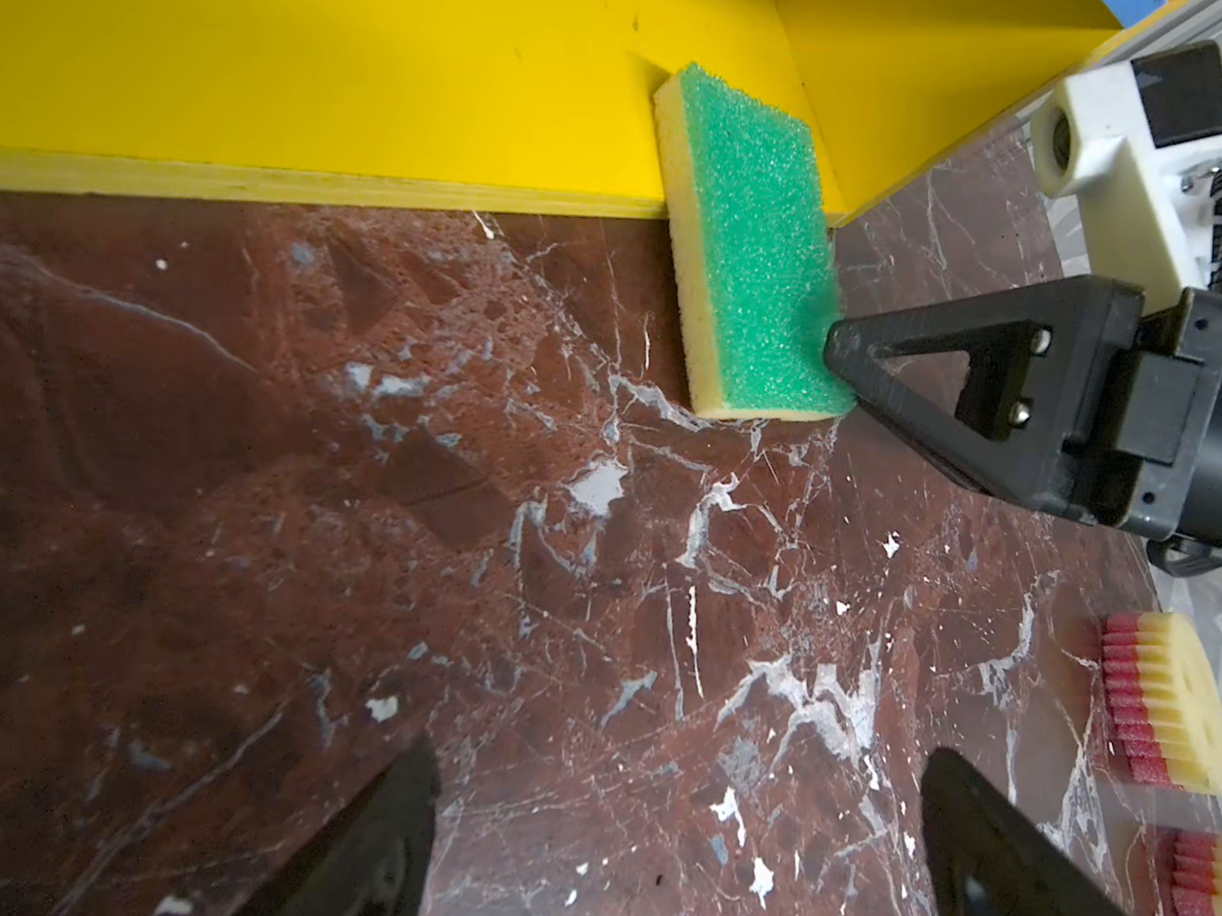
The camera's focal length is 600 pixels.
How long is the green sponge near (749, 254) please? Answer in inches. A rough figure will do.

5 in

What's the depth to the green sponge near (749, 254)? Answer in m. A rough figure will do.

0.21 m

